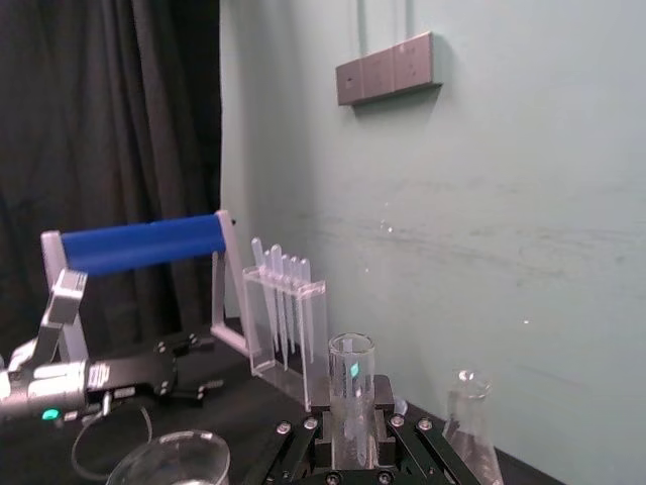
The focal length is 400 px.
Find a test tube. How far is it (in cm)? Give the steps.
Pixel: (359, 413)
Endpoints: (330, 402), (373, 400)
Size in pixels = √((373 − 330)² + (402 − 400)²) = 43 px
True size ≈ 1.6 cm
Depth = focal length × true size / size in pixels = 400 × 1.6 / 43 = 14.9 cm
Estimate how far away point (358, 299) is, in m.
1.06
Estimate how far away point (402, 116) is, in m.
0.85
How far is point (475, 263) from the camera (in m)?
0.77
